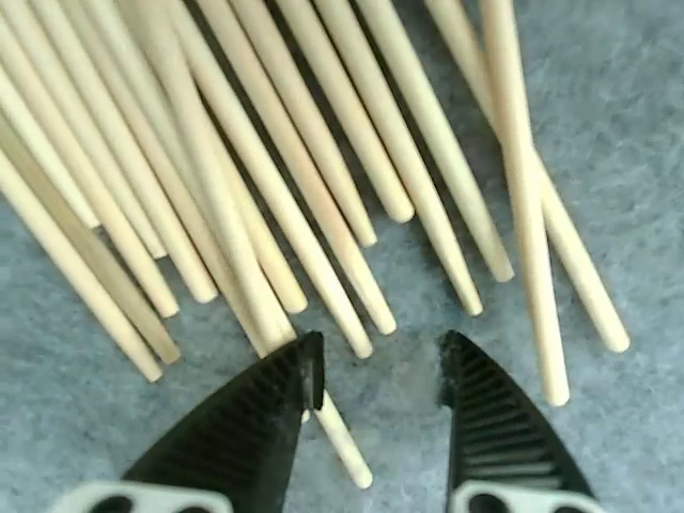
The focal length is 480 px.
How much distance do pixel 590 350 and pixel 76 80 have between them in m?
0.14

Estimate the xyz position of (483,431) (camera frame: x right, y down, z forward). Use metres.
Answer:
(0.024, 0.032, 0.090)

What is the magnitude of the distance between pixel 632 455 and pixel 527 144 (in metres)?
0.10

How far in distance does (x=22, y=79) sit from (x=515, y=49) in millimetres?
101

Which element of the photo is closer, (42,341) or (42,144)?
(42,144)

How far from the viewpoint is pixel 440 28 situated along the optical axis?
0.320ft

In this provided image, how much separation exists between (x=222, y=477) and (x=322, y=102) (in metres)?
0.07

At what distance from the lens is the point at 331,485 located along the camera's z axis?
14.3 cm

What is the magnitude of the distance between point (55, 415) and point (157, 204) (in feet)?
0.24

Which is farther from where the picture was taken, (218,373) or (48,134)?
(218,373)

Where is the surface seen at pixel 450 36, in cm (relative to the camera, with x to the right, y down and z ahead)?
(1.9, -4.4, 9.7)

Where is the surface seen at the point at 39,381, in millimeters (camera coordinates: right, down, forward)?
(-86, 34, 131)

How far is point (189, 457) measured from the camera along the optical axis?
0.272 ft

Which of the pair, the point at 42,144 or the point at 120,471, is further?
the point at 120,471

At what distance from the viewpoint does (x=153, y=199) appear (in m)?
0.11

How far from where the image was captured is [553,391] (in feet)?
0.37

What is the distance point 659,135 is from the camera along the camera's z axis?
10.6 cm

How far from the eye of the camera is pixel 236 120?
0.335 feet

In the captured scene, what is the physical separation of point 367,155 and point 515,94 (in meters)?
0.03

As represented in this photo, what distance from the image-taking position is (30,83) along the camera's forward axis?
0.10m

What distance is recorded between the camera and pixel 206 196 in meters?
0.11
